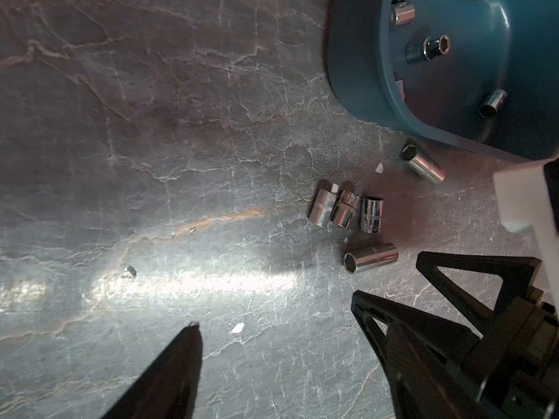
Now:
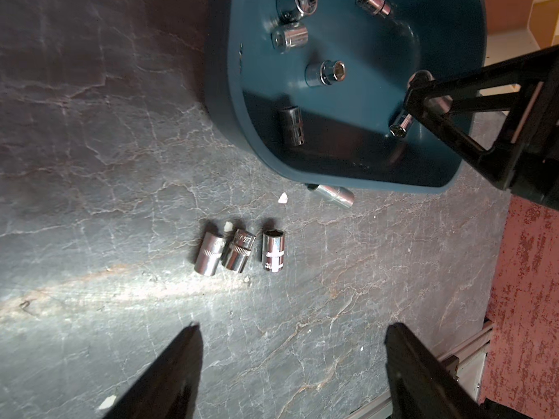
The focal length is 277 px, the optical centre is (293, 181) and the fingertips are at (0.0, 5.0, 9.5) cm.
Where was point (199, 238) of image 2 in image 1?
[313, 195]
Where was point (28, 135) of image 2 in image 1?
[206, 92]
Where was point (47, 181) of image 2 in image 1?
[214, 131]
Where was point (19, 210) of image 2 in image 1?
[195, 152]
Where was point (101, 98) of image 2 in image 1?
[253, 66]
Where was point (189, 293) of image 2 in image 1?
[302, 243]
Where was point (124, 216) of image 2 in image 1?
[261, 166]
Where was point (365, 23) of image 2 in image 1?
[459, 5]
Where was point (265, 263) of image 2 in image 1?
[363, 226]
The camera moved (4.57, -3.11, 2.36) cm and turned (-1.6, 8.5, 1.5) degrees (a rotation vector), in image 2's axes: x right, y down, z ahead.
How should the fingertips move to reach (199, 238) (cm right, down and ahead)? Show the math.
Match in image 1: (313, 195)
Lens distortion: small
With the camera's turn undone = (313, 195) rotated by (1.6, -8.5, -1.5) degrees = (272, 187)
Disparity in x = 272 - 199 = 73 px
Pixels from centre = 272 - 293 = -21 px
Depth = (focal length × move right - pixels from centre × move ahead) / disparity = (277 × 4.57 - (-21) × 2.36) / 73 = (1265.89 - (-49.56)) / 73 = 1315.45 / 73 = 18.0 cm
Right of the camera ≈ -6.1 cm
Down from the camera ≈ 3.5 cm
Offset = (right, down, depth) - fingertips = (-6.1, 3.5, 18.0) - (0.0, 5.0, 9.5) = (-6.1, -1.5, 8.5) cm
Between the fingers? no
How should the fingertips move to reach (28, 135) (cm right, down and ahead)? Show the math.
Match in image 1: (206, 92)
Lens distortion: small
With the camera's turn undone = (206, 92) rotated by (1.6, -8.5, -1.5) degrees = (155, 81)
Disparity in x = 155 - 28 = 127 px
Pixels from centre = 155 - 293 = -138 px
Depth = (focal length × move right - pixels from centre × move ahead) / disparity = (277 × 4.57 - (-138) × 2.36) / 127 = (1265.89 - (-325.68)) / 127 = 1591.57 / 127 = 12.5 cm
Right of the camera = (x - centre x) × depth / focal length = (28 - 293) × 12.5 / 277 = -12.0 cm
Down from the camera = (y - centre y) × depth / focal length = (135 - 181) × 12.5 / 277 = -2.1 cm
Offset = (right, down, depth) - fingertips = (-12.0, -2.1, 12.5) - (0.0, 5.0, 9.5) = (-12.0, -7.1, 3.0) cm
Between the fingers? no
